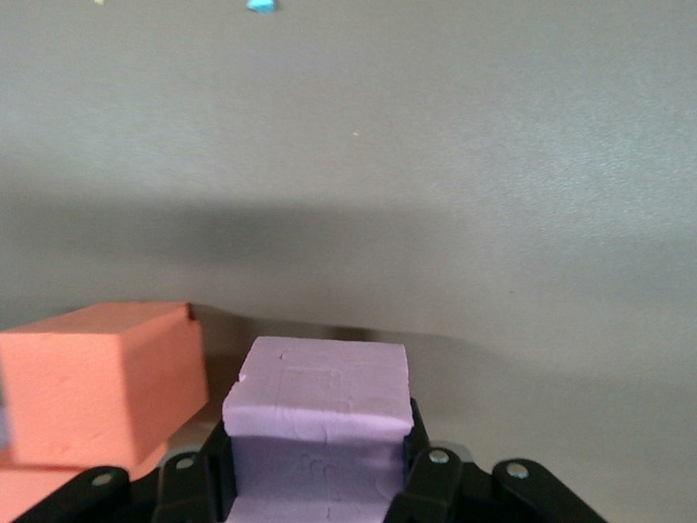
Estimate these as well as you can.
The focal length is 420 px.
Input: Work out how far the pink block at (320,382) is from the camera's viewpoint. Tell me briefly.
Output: The depth of the pink block at (320,382) is 139 millimetres.
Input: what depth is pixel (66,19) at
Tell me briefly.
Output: Pixel (66,19) sits 217 millimetres from the camera.
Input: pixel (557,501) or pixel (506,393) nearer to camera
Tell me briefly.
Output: Comparing pixel (557,501) with pixel (506,393), the nearer to the camera is pixel (557,501).
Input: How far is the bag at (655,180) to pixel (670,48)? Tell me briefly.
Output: No bag in view, so I can't say.
